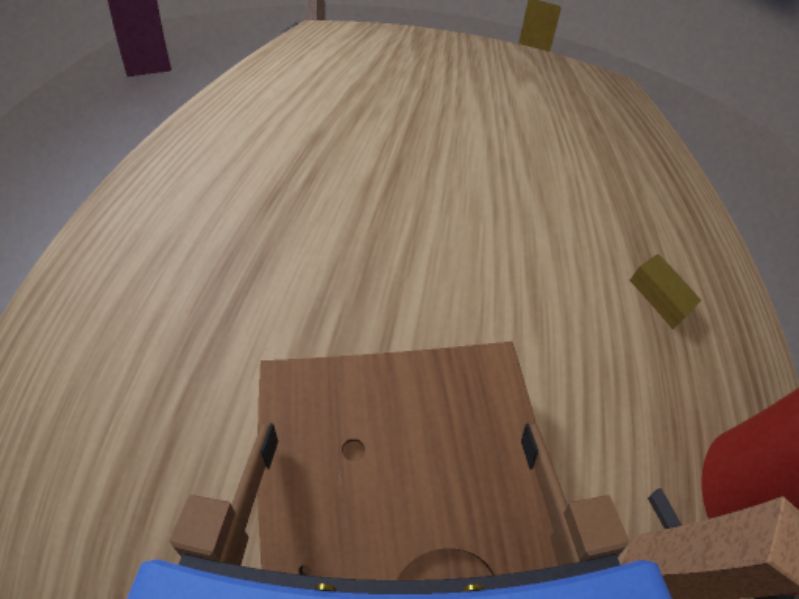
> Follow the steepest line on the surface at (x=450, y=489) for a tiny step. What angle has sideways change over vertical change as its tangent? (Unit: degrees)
90
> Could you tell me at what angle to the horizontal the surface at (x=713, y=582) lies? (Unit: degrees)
90
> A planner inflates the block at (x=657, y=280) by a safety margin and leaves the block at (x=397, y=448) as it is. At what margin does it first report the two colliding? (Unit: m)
0.14
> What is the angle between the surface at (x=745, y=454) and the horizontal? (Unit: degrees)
90
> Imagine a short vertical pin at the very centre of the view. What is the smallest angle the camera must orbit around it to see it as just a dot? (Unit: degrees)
36
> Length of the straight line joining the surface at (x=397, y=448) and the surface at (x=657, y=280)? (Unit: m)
0.21
